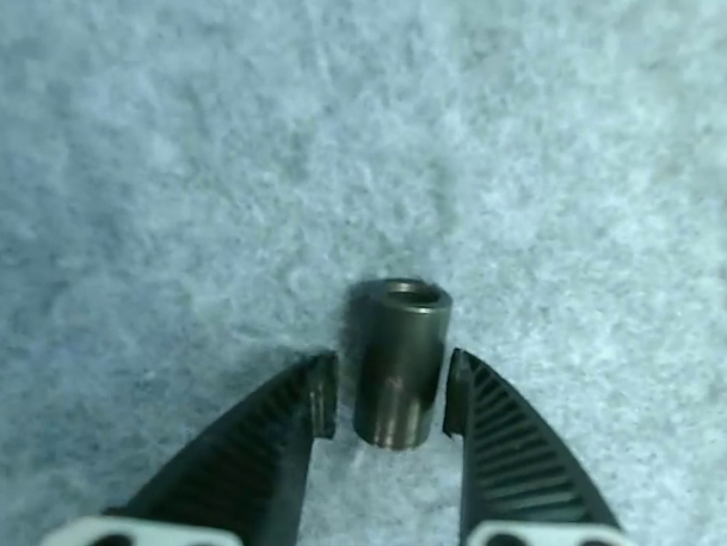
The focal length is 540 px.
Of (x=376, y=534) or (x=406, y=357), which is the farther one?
(x=376, y=534)

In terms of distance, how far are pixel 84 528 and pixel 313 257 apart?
66 millimetres

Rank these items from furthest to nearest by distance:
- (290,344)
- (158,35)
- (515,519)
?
(290,344) > (158,35) > (515,519)

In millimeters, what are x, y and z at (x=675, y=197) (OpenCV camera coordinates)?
(69, -17, 118)

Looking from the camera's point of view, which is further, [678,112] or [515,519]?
[678,112]

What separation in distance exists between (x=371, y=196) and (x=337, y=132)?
1.5cm

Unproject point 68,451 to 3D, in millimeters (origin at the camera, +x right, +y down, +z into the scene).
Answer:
(-72, 44, 136)

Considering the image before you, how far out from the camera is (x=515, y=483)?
86mm

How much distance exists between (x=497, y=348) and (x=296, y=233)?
0.06 metres

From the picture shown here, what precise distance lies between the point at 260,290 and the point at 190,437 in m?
0.04

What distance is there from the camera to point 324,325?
126 mm

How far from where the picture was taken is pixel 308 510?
0.471 ft

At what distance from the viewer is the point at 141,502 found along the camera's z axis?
8.0cm

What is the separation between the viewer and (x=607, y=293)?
125 millimetres

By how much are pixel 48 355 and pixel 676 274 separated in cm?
14.7

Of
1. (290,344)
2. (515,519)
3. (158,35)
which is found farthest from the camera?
(290,344)

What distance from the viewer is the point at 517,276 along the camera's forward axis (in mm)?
123

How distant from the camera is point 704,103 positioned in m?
0.11

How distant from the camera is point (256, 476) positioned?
0.288 ft

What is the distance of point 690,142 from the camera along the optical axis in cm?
11.4

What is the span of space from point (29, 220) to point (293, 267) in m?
0.06

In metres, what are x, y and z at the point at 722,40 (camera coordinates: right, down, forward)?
(0.074, -0.048, 0.107)

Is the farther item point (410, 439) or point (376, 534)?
point (376, 534)
